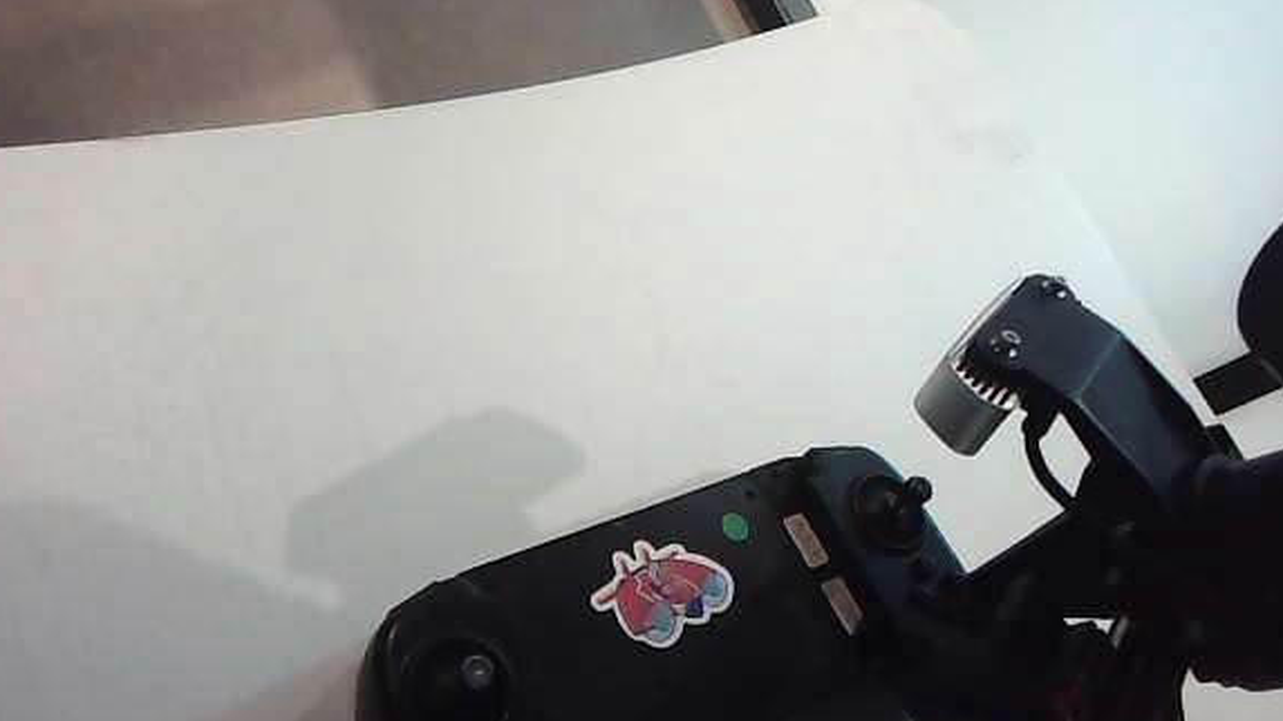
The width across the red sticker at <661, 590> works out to 4cm.
